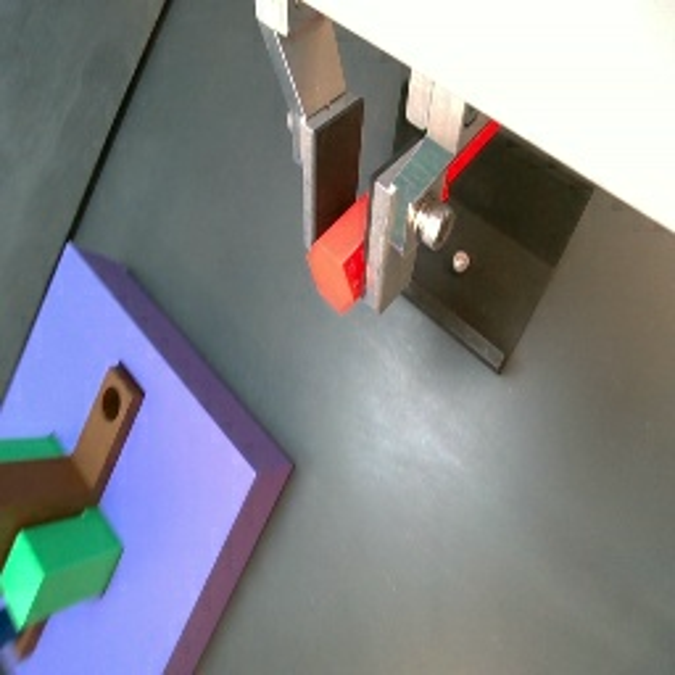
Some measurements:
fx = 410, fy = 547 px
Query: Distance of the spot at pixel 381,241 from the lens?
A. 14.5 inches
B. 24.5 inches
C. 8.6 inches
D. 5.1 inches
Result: D.
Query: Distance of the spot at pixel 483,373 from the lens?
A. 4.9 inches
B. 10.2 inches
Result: B.
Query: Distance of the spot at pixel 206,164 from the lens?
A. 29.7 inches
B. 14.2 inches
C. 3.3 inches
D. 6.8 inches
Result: B.
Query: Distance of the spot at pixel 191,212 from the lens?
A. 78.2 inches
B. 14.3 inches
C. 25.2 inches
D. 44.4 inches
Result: B.
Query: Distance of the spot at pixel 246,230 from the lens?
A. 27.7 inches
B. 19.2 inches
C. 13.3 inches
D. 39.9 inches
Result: C.
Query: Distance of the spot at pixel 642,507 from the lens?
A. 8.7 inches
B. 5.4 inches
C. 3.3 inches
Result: A.
